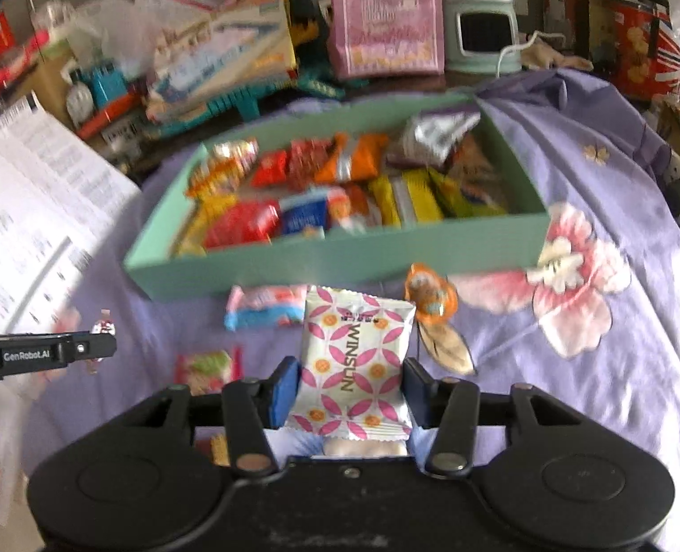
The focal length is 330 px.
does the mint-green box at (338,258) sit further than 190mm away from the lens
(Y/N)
Y

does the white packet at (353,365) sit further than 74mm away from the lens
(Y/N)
Y

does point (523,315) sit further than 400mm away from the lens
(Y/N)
N

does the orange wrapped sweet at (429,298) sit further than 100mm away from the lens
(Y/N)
Y

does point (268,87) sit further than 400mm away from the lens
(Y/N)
Y

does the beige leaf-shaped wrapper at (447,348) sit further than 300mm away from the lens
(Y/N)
N

